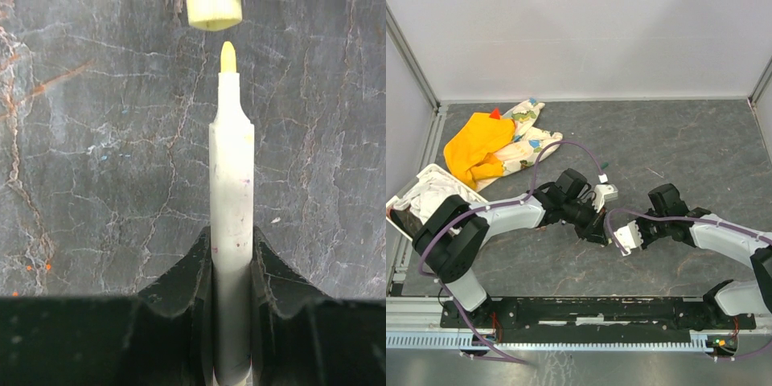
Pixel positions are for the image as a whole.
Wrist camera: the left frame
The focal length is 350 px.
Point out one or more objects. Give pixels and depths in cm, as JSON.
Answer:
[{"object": "table", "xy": [58, 121], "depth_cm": 12.8}, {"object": "white pen", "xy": [231, 160], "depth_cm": 9.1}]

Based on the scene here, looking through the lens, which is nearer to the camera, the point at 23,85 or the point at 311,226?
the point at 23,85

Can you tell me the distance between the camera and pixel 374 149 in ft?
0.629

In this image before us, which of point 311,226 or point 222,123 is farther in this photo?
point 311,226

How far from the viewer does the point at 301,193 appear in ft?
0.590

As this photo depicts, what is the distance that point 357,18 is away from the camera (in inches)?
6.35

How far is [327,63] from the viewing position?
6.40 inches

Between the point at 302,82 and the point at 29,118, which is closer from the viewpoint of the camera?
the point at 29,118

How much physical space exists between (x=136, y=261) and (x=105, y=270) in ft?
0.042

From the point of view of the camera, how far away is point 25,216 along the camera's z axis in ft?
0.438

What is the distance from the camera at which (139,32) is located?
0.129 meters

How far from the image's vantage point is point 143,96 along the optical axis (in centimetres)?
13.6

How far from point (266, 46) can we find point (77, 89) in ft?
0.262

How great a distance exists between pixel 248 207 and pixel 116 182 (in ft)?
0.213

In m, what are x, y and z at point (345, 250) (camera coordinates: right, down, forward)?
(0.096, 0.036, 0.208)

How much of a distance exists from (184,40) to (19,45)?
56 millimetres

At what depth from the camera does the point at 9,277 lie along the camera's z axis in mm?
138

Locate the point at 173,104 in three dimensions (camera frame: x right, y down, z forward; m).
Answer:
(-0.007, -0.035, 0.141)
